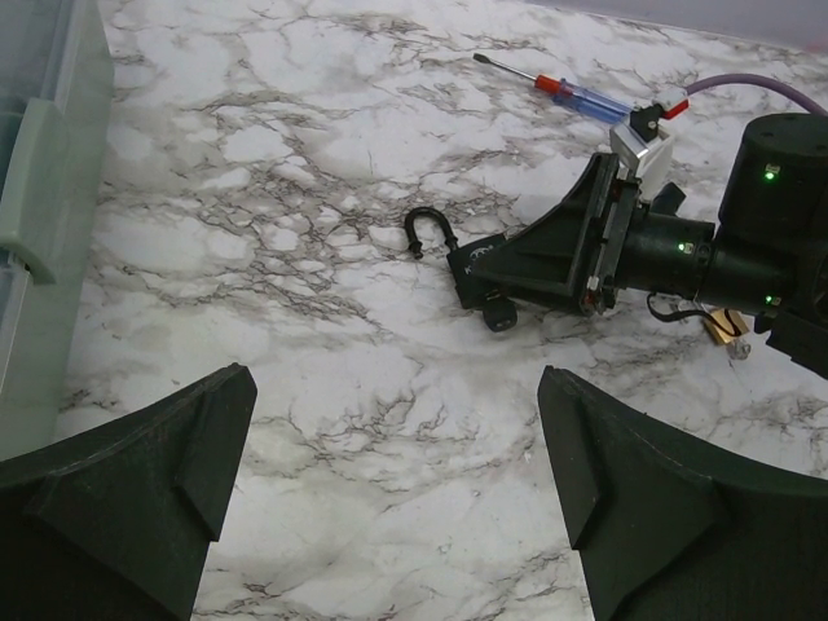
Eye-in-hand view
How far is it from the fingertips to the black padlock at 479,294? No need to be exact. Spell it out.
Twenty-seven centimetres.
